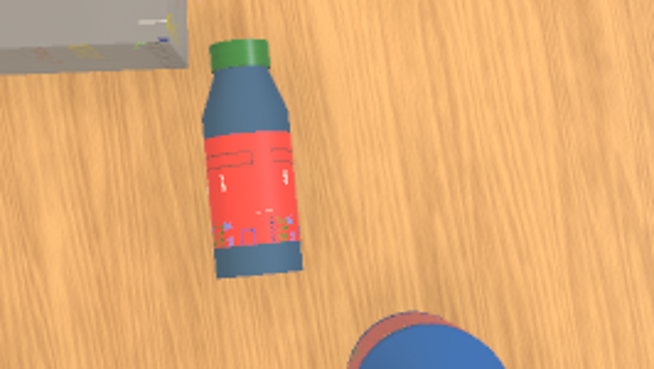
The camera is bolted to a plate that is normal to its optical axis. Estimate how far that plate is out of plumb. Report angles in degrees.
Approx. 87 deg.
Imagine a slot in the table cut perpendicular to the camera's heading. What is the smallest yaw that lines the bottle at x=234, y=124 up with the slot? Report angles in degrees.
Approx. 85 deg.
